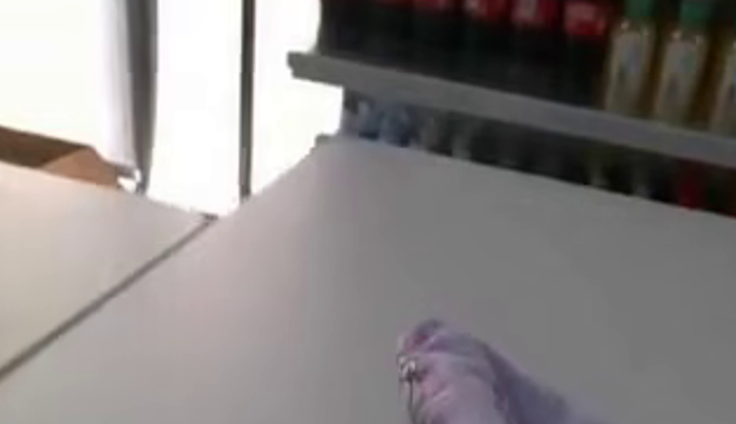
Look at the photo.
- Could you tell me how far apart the point at 378,319 and the point at 319,36 really are? Use a full sentence.
- As the crow flies, the point at 378,319 to the point at 319,36 is 0.870 m.
- Could you tell me how far apart the point at 230,244 and the point at 610,29 really are? Use a full sentence.
- As the crow flies, the point at 230,244 to the point at 610,29 is 0.775 m.
- Could you tell me how far apart the point at 423,258 and the point at 57,200 really are? Use a full sentence.
- As the crow flies, the point at 423,258 to the point at 57,200 is 0.216 m.
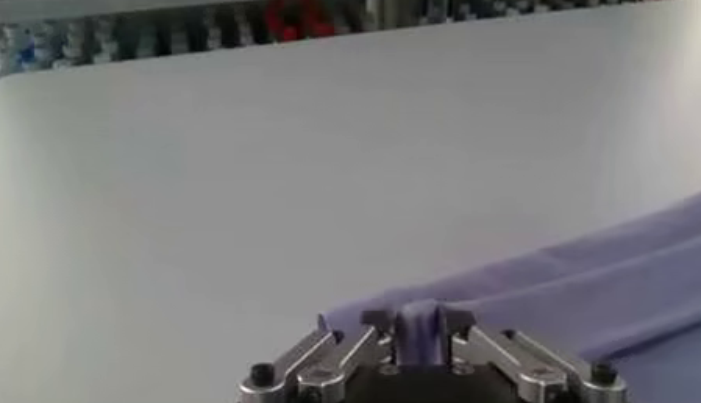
- Could you tell me how far apart the point at 302,191 and the point at 553,158 really are? Use a full sentence.
- As the crow flies, the point at 302,191 to the point at 553,158 is 0.207 m.
- Could you tell me how far apart the point at 437,214 and the point at 88,211 really are? Use a full sentence.
- As the crow flies, the point at 437,214 to the point at 88,211 is 0.247 m.
- Could you tell me how far apart the point at 185,46 and the point at 110,110 really are? Use a full sentence.
- As the crow flies, the point at 185,46 to the point at 110,110 is 0.735 m.
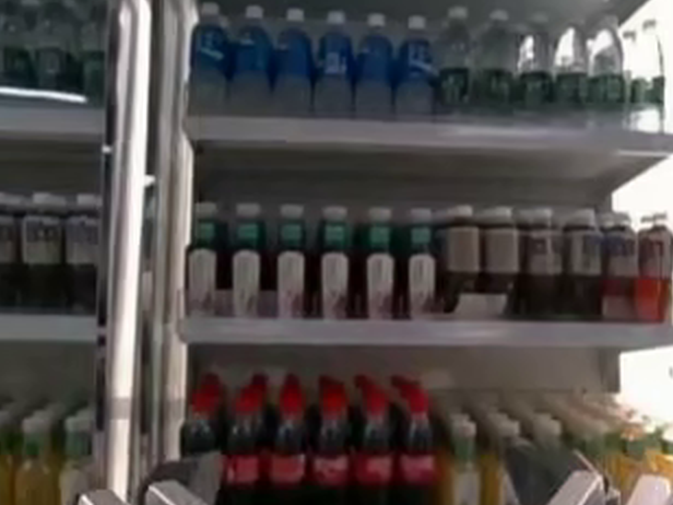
- Could you tell me how far apart the point at 346,134 and the point at 156,189 really are? Use a full sentence.
- As the crow flies, the point at 346,134 to the point at 156,189 is 0.328 m.
- Could you tell me how far apart the point at 577,103 and the point at 250,420 really are? Use a full sentence.
- As the crow flies, the point at 577,103 to the point at 250,420 is 0.803 m.
- Could you tell me how far apart the point at 483,119 and the point at 245,84 really are? Use a full sentence.
- As the crow flies, the point at 483,119 to the point at 245,84 is 0.426 m.
